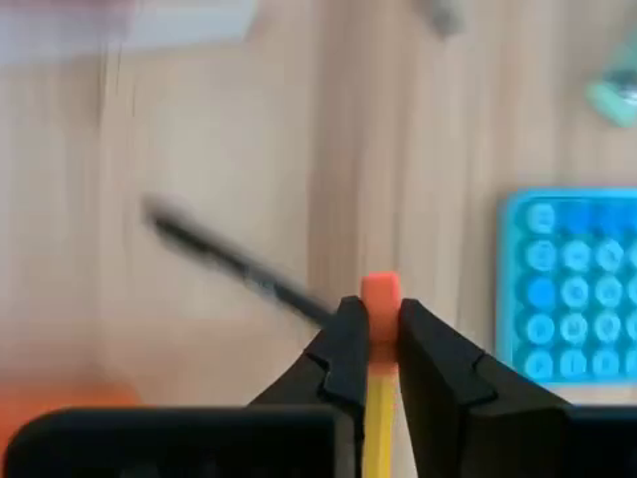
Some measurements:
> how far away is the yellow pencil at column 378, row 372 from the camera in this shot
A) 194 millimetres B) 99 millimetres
B) 99 millimetres
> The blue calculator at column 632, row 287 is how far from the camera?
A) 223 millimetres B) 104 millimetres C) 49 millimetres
A) 223 millimetres
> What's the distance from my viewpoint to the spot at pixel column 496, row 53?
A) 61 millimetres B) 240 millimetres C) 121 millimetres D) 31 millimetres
B) 240 millimetres
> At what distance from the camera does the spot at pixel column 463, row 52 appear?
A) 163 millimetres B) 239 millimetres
B) 239 millimetres
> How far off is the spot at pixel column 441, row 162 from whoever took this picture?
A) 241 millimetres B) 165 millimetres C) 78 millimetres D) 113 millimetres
A) 241 millimetres
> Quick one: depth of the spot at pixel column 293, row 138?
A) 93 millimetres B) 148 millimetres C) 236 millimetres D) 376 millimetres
C) 236 millimetres
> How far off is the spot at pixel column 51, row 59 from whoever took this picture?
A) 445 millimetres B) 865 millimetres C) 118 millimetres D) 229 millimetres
D) 229 millimetres
